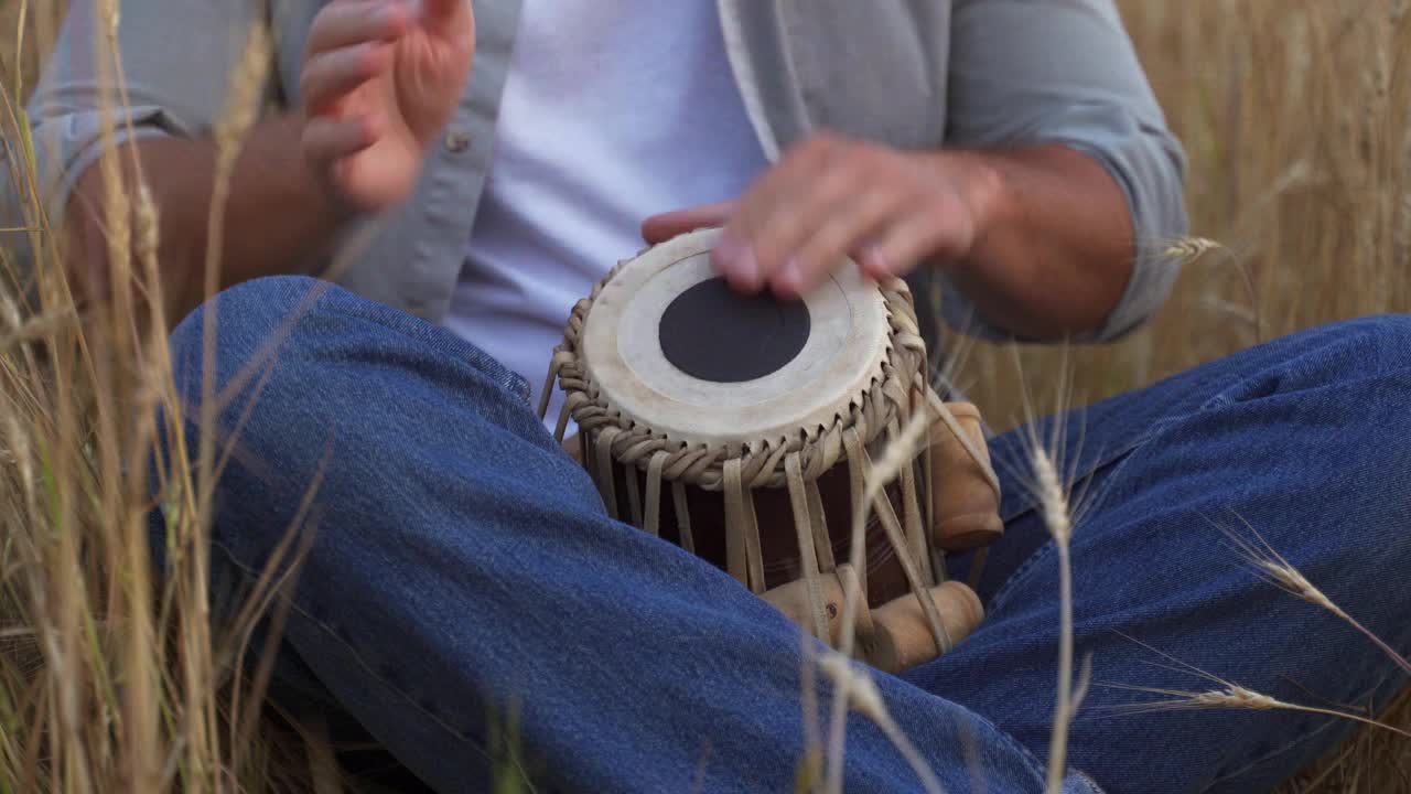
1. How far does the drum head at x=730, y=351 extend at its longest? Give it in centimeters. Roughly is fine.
It measures roughly 14 centimeters.
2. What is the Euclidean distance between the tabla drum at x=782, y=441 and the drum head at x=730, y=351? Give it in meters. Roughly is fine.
Best guess: 0.05 meters.
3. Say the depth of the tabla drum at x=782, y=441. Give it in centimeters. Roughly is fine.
97 centimeters, roughly.
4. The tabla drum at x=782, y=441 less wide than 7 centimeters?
Nope
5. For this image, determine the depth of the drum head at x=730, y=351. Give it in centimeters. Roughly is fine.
Estimated at 100 centimeters.
